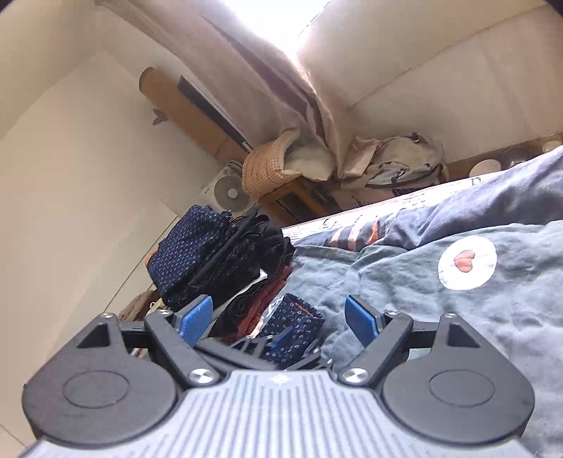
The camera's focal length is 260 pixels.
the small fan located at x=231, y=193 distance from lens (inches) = 66
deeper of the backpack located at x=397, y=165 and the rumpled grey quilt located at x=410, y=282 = backpack
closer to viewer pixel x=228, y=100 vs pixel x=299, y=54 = pixel x=299, y=54
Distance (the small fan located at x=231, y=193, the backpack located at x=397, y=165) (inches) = 44
